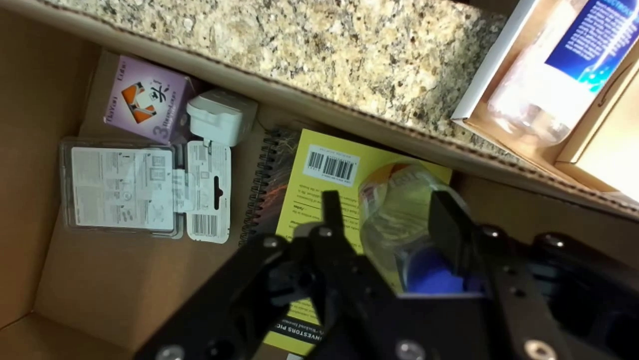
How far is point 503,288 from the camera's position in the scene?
0.299 feet

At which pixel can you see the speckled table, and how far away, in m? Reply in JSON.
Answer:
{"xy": [309, 40], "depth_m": 0.360}

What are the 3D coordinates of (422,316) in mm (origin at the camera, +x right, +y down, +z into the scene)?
(24, 32, 87)

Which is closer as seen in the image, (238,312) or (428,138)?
(238,312)

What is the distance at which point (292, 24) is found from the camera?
14.15 inches

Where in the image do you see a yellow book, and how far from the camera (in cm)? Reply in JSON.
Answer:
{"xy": [307, 200], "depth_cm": 33.4}

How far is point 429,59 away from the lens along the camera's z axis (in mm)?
355

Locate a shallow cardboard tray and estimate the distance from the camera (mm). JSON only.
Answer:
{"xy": [491, 60], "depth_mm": 329}

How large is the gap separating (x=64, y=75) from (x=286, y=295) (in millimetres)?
353

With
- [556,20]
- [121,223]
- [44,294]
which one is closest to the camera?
[556,20]

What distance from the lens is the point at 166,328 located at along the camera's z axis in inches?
3.28

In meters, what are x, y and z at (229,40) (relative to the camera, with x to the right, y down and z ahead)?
(-0.092, -0.140, 0.365)

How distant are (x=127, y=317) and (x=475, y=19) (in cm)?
47.5

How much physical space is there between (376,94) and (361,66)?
3.1cm

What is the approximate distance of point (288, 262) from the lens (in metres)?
0.12

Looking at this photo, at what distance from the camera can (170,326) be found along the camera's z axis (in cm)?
8.4

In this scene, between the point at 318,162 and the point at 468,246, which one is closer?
the point at 468,246

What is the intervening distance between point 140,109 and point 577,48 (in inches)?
13.95

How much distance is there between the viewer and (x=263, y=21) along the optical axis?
36.1 centimetres

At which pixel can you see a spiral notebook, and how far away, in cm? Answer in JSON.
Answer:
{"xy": [269, 185], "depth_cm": 36.7}

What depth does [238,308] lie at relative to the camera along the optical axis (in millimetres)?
91
